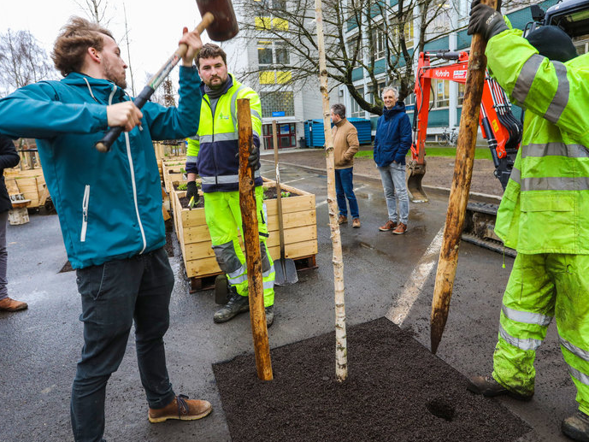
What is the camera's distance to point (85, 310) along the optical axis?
76.9 inches

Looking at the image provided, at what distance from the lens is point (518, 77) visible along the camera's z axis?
6.54 ft

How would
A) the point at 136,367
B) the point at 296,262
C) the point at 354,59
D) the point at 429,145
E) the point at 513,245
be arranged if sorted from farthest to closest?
1. the point at 429,145
2. the point at 354,59
3. the point at 296,262
4. the point at 136,367
5. the point at 513,245

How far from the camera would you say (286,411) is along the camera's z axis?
2.45 m

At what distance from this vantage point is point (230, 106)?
360 cm

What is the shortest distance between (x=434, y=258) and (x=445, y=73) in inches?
114

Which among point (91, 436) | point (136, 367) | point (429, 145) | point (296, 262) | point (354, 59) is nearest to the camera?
point (91, 436)

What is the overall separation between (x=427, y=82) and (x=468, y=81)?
482 centimetres

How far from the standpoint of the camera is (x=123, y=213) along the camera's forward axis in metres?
1.99

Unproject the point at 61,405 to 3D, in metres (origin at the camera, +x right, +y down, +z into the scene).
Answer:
(-1.60, 1.27, 2.81)

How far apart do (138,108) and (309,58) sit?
16867mm

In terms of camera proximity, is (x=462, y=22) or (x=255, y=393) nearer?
(x=255, y=393)

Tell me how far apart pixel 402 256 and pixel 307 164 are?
15150 mm

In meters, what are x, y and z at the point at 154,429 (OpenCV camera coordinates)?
(-0.86, 1.29, 2.51)

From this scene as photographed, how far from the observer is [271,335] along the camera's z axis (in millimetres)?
3608

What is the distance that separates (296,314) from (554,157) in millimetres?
2618

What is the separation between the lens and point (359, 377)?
108 inches

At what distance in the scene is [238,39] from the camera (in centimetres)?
3168

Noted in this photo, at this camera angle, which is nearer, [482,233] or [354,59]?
[482,233]

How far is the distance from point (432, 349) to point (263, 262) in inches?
69.0

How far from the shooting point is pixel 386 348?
313 cm

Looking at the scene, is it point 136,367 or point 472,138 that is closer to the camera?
point 472,138

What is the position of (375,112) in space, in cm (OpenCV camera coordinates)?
(340, -454, 1738)
